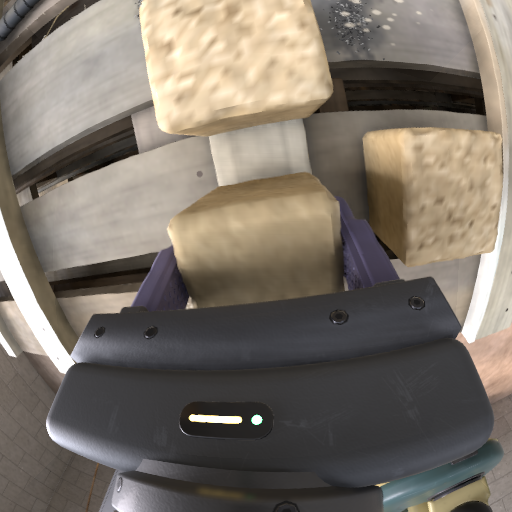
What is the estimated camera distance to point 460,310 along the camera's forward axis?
9.78 inches

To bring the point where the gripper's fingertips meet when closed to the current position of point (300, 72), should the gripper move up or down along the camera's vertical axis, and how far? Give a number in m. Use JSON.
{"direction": "up", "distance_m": 0.065}

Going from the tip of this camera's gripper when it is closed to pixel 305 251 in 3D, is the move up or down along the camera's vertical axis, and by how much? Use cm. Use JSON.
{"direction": "down", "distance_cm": 1.8}

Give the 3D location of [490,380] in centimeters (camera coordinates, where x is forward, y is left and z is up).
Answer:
(152.7, -224.0, -118.9)

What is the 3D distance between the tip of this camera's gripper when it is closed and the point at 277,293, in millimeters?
53

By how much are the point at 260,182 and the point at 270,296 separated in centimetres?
7.8

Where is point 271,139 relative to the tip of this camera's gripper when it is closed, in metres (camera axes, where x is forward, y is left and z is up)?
(0.032, -0.008, 0.069)

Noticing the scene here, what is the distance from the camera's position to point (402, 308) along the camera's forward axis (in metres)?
0.055

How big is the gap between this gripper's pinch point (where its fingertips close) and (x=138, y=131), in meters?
0.174

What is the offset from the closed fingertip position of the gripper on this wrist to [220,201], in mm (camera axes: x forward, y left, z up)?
(-32, 21, 6)

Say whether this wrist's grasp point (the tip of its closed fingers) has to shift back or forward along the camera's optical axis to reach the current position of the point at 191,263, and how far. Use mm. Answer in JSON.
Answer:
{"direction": "back", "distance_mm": 41}

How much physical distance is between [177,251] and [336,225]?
0.068 meters

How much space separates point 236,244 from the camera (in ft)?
0.346

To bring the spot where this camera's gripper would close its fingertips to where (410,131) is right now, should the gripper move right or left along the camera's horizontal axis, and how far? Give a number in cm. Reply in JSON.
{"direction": "right", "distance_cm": 8.3}

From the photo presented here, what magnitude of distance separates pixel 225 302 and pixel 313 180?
0.075 m

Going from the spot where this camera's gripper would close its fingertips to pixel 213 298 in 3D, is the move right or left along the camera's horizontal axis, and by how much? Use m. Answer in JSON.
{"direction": "left", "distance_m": 0.024}

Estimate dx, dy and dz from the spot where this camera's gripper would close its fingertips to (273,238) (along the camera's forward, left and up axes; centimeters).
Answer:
(-4.9, -0.3, -1.3)

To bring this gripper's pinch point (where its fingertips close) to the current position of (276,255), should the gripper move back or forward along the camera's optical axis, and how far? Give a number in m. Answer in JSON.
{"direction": "back", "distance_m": 0.046}

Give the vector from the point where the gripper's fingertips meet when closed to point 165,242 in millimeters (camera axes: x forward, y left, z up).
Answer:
(91, 93, -7)

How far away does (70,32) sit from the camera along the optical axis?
150mm
